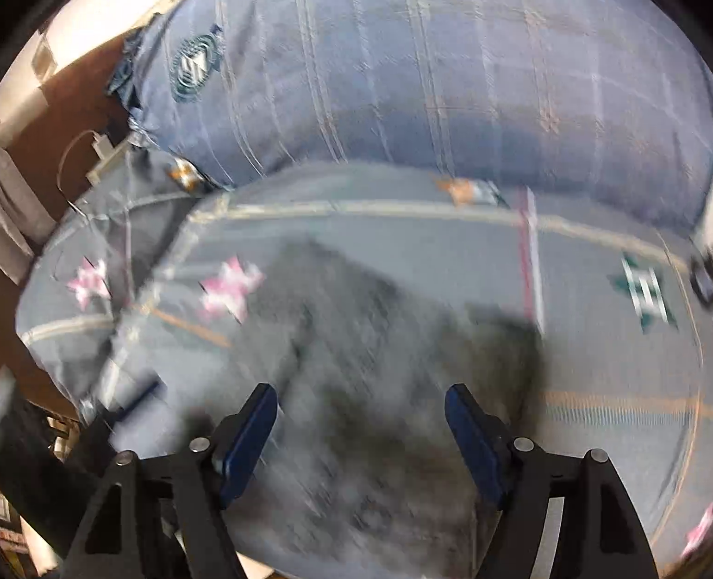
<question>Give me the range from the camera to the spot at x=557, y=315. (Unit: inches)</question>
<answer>About 7.9 in</answer>
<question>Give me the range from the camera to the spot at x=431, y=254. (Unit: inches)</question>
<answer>About 10.6 in</answer>
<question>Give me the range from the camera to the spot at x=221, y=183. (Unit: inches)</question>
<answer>About 19.8 in</answer>
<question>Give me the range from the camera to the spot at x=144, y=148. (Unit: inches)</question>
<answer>About 16.1 in</answer>
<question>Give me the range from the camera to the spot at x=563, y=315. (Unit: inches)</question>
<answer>About 7.8 in</answer>
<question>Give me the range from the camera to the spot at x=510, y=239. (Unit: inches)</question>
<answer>About 10.3 in</answer>
